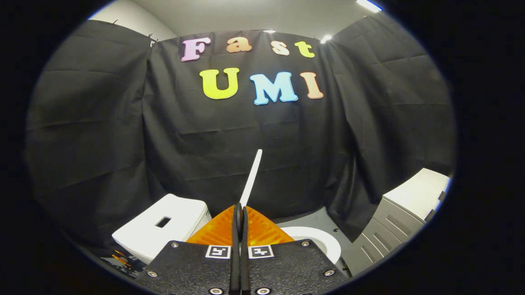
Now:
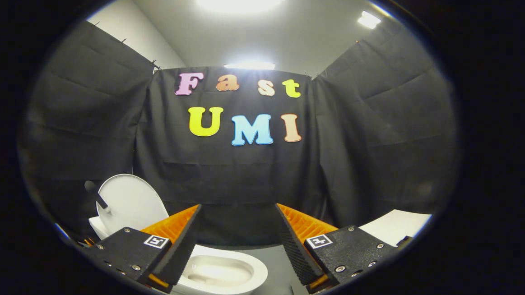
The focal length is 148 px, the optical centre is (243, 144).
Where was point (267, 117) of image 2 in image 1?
[288, 74]
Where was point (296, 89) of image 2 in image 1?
[309, 50]
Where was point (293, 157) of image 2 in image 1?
[318, 114]
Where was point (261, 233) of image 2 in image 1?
[294, 198]
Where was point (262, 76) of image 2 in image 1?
[273, 37]
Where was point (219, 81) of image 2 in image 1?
[228, 43]
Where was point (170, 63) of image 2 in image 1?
[167, 36]
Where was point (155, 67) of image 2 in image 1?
[152, 40]
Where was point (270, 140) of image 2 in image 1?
[295, 97]
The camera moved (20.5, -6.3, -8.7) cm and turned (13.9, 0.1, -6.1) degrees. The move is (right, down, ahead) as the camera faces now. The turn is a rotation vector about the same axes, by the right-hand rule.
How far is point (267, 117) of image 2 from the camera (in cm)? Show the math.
Same point in image 1: (288, 74)
Lens distortion: too large to triangulate
Depth by eye ≈ 132.6 cm
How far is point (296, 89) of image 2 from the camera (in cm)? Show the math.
Same point in image 1: (309, 50)
Lens distortion: too large to triangulate
Depth by eye ≈ 143.9 cm
